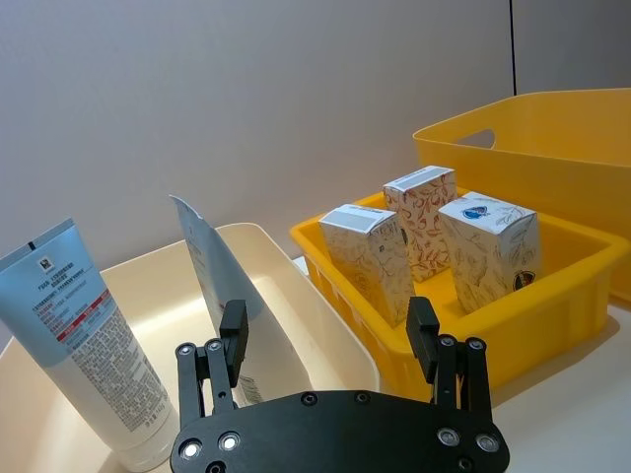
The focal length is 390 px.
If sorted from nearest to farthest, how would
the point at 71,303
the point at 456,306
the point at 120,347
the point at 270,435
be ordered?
the point at 270,435 → the point at 71,303 → the point at 120,347 → the point at 456,306

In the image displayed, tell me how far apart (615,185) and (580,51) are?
18.11 inches

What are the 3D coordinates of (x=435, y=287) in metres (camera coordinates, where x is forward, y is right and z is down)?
(0.377, 0.117, 0.048)

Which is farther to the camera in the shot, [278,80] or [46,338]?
[278,80]

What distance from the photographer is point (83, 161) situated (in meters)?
0.404

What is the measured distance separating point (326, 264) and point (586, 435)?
20.4 centimetres

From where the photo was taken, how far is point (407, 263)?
32.8 centimetres

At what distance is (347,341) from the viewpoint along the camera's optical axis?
0.239 metres

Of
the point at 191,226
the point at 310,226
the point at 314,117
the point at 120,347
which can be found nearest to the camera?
the point at 191,226

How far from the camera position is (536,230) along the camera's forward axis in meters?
0.256

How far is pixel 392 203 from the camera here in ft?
1.217

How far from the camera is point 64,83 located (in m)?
0.377

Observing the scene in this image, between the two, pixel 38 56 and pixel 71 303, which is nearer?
pixel 71 303

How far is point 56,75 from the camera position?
1.224 feet

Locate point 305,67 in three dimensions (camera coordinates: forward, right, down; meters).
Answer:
(0.452, -0.011, -0.200)

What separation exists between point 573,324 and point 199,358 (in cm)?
24.6

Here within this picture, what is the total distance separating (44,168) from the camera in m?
0.394

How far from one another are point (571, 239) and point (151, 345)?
1.342 ft

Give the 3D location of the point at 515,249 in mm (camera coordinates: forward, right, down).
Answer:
(254, 132, 8)

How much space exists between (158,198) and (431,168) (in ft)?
0.987

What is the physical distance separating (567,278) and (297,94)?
1.132 ft

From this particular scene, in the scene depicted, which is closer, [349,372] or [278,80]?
[349,372]

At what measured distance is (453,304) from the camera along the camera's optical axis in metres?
0.351
